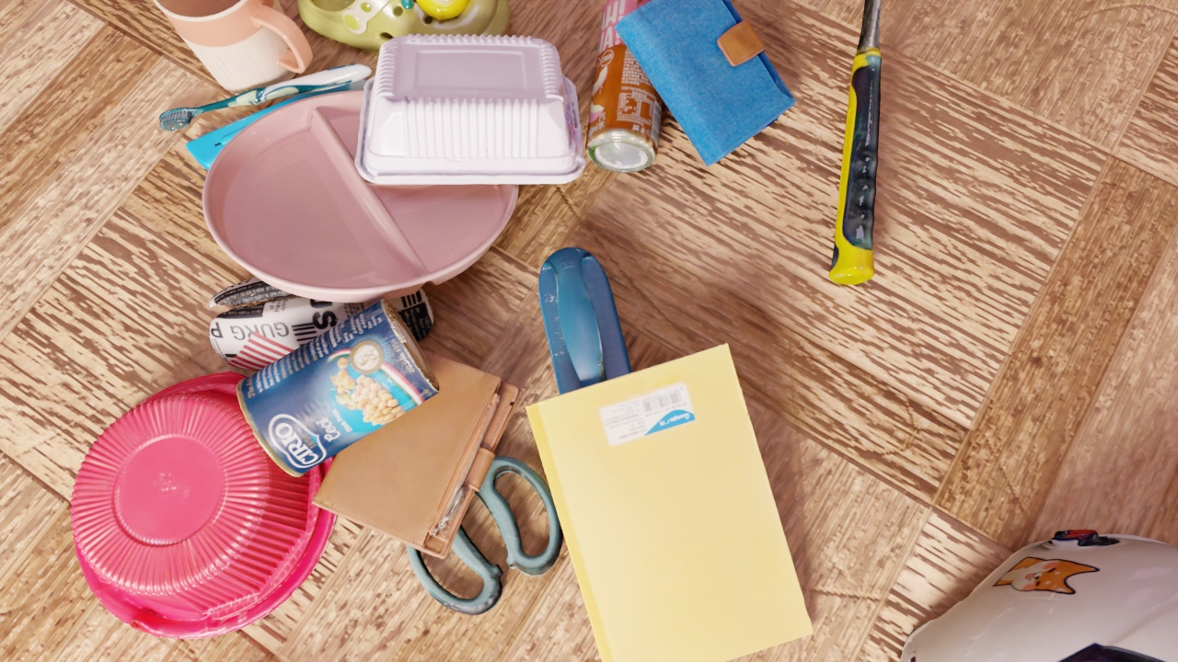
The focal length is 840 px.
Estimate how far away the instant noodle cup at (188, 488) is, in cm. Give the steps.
Opposite edges: (204, 375), (204, 636)
True size ≈ 18.3 cm
Size in the image = 636 − 375 = 261 px
Distance from the camera = focal length × true size ÷ size in the image = 840 × 18.3 ÷ 261 = 58.9 cm
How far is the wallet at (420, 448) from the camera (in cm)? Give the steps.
Opposite edges: (460, 362), (378, 531)
True size ≈ 13.2 cm
Size in the image = √((460 − 378)² + (531 − 362)²) = 188 px
Distance from the camera = focal length × true size ÷ size in the image = 840 × 13.2 ÷ 188 = 59.0 cm
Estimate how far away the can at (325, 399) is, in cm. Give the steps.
Opposite edges: (255, 437), (415, 341)
True size ≈ 12.5 cm
Size in the image = √((415 − 255)² + (437 − 341)²) = 187 px
Distance from the camera = focal length × true size ÷ size in the image = 840 × 12.5 ÷ 187 = 56.1 cm
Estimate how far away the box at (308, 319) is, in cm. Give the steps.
Opposite edges: (210, 323), (433, 323)
True size ≈ 16.9 cm
Size in the image = 433 − 210 = 223 px
Distance from the camera = focal length × true size ÷ size in the image = 840 × 16.9 ÷ 223 = 63.7 cm
